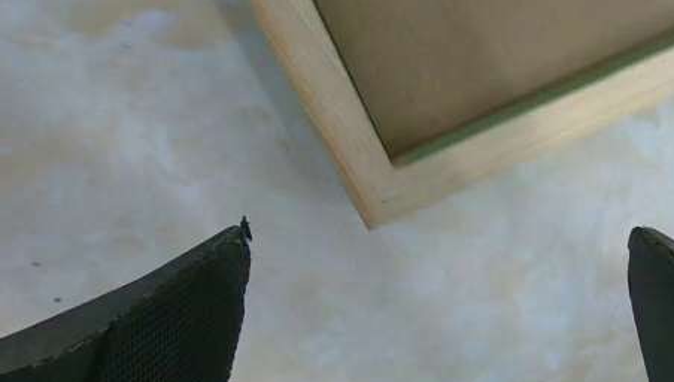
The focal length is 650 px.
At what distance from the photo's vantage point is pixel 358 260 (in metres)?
0.225

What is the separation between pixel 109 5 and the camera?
0.621ft

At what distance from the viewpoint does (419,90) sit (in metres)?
0.197

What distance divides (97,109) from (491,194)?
126 millimetres

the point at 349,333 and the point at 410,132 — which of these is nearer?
the point at 410,132

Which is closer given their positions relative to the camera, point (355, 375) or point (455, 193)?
point (455, 193)

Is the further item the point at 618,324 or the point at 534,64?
the point at 618,324

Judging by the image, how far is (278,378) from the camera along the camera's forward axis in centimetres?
24.5

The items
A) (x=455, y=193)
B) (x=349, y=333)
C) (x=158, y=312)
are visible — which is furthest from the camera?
(x=349, y=333)

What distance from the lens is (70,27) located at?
0.192 metres

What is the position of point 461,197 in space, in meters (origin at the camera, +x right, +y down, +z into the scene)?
(0.043, 0.002, 0.217)

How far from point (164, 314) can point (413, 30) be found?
4.59 inches

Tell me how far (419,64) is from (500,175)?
0.049m

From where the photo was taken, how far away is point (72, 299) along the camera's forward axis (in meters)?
0.228

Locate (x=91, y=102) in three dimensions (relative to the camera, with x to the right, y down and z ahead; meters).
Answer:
(-0.070, -0.026, 0.201)

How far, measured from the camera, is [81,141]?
206 mm

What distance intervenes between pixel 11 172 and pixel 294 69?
9.4 centimetres

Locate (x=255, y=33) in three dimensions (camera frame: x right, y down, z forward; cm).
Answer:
(-2.3, -4.6, 19.3)

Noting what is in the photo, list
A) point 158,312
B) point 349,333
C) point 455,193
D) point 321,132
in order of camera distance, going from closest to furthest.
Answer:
point 158,312 → point 321,132 → point 455,193 → point 349,333

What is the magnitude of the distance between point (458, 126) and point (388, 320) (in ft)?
0.255

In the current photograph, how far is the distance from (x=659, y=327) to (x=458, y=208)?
10.3 cm

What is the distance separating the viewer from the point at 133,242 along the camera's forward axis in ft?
0.723

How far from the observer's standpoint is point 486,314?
0.776 ft
